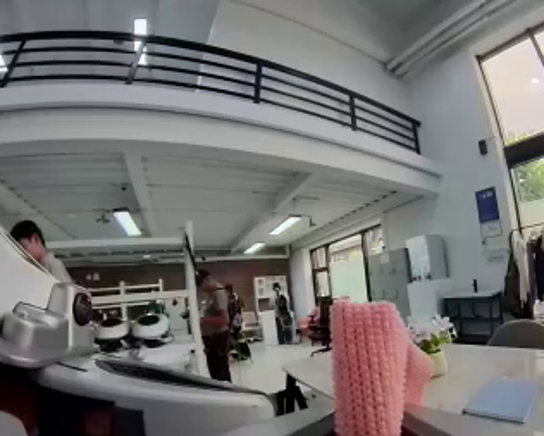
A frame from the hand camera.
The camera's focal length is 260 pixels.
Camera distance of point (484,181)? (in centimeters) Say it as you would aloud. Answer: Two hundred seventy-six centimetres.
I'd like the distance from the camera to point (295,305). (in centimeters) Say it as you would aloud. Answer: Five hundred thirty-five centimetres.
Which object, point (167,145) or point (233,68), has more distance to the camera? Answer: Point (233,68).
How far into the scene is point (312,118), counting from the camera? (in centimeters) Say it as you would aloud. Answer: Two hundred eighty centimetres.
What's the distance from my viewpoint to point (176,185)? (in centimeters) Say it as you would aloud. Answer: Three hundred eighty-seven centimetres.
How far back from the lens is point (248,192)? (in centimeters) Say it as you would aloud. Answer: Four hundred twenty-five centimetres.
